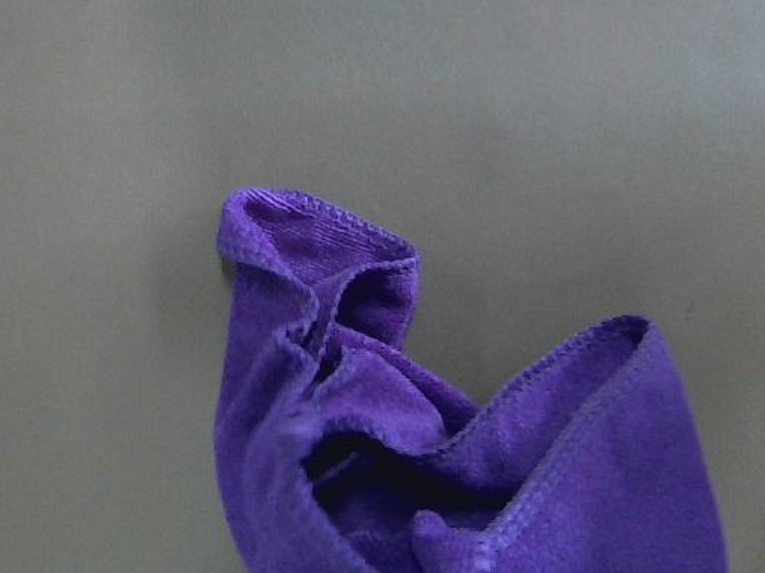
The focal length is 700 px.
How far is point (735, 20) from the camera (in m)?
0.229
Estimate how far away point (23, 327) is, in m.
0.230
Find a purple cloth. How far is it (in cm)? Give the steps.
Location: (371, 484)
Endpoints: (221, 393), (682, 393)
Span in pixels = 682 - 221 = 461 px
Real span ≈ 13.5 cm
Depth = focal length × real span / span in pixels = 700 × 13.5 / 461 = 20.5 cm
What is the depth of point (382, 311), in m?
0.226
